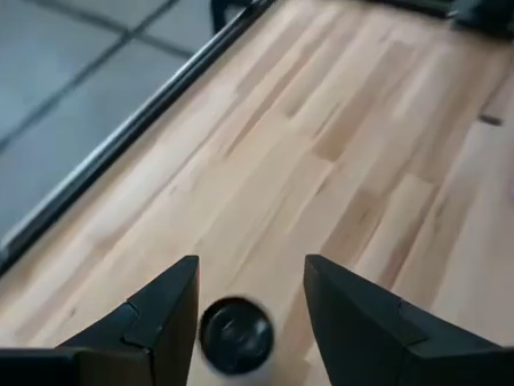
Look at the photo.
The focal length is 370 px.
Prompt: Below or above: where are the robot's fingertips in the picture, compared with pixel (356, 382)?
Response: above

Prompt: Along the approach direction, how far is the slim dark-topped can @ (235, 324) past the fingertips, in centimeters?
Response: 12.1 cm

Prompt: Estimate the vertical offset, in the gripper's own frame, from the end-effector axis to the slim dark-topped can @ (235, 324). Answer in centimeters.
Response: 11.1 cm down

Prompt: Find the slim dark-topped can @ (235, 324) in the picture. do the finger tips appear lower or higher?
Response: higher

